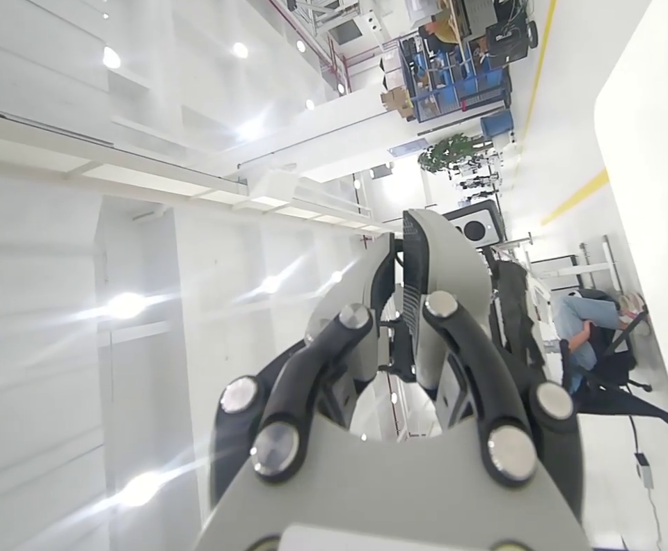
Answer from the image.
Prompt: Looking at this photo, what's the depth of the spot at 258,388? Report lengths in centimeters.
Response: 8.2cm.

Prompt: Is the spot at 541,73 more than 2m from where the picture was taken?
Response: Yes.

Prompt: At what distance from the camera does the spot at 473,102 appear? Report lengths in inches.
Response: 170.4in.

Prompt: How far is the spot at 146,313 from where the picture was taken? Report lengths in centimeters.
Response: 492.4cm.

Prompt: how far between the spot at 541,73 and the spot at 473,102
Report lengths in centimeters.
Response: 191.7cm.

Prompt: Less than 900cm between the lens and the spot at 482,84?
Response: Yes.

